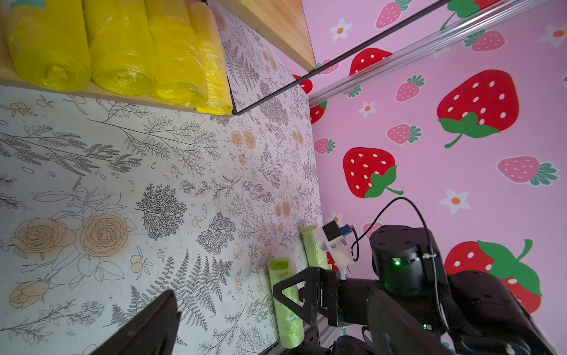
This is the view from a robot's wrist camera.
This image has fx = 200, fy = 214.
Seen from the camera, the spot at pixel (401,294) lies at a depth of 229 millimetres.
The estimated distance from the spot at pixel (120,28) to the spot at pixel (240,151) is 225 millimetres.
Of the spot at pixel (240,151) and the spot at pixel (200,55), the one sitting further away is the spot at pixel (240,151).
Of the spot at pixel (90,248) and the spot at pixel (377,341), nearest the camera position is the spot at pixel (377,341).
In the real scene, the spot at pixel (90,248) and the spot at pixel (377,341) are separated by 235 millimetres, point to point.
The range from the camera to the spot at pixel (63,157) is 178 millimetres.
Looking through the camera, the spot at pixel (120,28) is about 182 millimetres away.
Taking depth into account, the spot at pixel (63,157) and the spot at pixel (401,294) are 369 millimetres apart.
